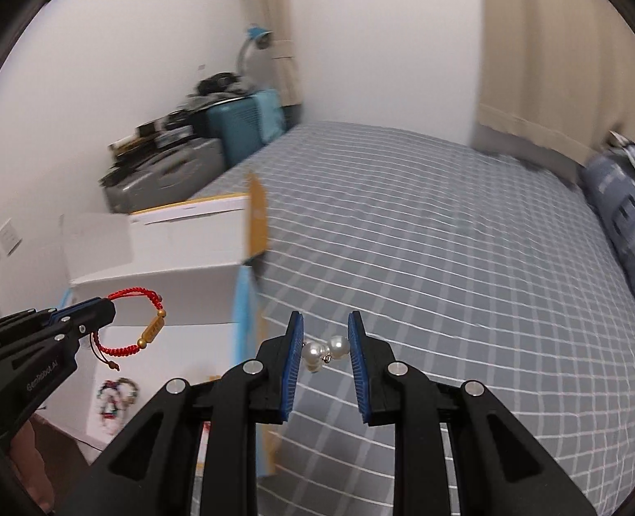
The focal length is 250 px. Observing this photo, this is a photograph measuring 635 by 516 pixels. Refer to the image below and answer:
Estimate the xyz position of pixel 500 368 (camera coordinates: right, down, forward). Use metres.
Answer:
(0.266, 0.163, 0.274)

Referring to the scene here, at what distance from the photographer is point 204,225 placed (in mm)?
500

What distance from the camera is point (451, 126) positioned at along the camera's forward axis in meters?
0.880

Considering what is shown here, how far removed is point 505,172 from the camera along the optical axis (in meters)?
0.746

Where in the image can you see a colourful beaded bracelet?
[118,395]

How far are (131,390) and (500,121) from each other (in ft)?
4.215

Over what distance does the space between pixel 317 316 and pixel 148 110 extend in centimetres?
101.4

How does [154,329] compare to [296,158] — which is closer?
[154,329]

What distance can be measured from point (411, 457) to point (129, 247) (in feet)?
2.103

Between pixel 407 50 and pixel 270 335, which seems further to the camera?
pixel 407 50

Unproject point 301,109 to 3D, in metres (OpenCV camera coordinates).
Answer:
(-0.092, -0.766, 1.151)

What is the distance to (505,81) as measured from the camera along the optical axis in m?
0.584

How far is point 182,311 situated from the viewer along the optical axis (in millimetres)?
335

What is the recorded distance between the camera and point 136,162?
66.2 centimetres

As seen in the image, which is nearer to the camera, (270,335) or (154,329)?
(154,329)

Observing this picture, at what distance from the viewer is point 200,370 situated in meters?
0.306

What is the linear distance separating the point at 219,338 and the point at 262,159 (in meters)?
0.750

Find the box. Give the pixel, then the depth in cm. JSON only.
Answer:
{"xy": [165, 269], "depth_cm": 28.4}

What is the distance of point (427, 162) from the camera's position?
0.817 m

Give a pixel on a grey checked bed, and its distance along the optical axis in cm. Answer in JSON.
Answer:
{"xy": [445, 256], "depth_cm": 47.7}
